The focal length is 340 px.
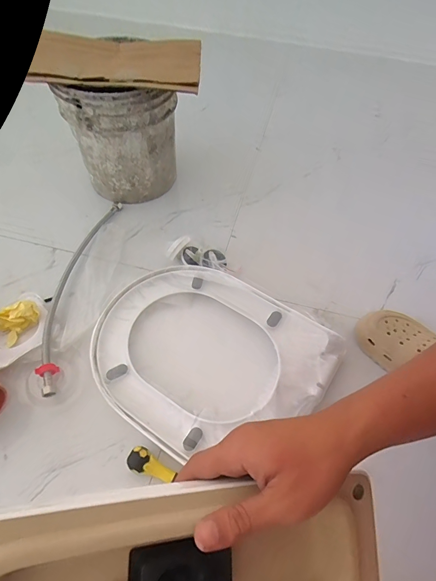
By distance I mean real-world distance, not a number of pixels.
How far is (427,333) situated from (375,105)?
772 millimetres

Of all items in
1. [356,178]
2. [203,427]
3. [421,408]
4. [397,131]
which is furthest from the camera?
[397,131]

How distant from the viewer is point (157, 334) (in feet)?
2.038

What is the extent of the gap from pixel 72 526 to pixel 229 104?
1.456 metres

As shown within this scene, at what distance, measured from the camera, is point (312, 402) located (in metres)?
0.556

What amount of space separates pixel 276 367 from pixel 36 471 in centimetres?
40.5

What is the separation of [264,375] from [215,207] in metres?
0.449

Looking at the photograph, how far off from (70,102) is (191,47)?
0.256 metres

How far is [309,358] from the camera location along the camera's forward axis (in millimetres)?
594

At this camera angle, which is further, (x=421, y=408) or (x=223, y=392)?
(x=223, y=392)

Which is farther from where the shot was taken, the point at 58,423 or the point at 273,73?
the point at 273,73

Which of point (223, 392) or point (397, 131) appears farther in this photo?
point (397, 131)

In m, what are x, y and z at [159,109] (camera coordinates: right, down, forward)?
(-0.117, -0.364, 0.683)

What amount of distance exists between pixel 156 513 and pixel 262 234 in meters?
0.803

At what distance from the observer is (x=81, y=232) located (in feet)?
2.537

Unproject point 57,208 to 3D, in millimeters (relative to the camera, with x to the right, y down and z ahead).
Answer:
(-377, -194, 799)

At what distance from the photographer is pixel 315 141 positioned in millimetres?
1326

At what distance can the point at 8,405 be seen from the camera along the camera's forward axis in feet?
1.836

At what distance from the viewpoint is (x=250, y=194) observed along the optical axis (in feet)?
2.981

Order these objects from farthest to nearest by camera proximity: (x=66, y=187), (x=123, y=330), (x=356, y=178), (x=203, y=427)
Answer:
(x=356, y=178) > (x=66, y=187) > (x=123, y=330) > (x=203, y=427)

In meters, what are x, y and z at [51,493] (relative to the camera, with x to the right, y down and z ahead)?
(-0.241, 0.295, 0.493)

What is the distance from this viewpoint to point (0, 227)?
2.482ft

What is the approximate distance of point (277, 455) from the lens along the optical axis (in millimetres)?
249
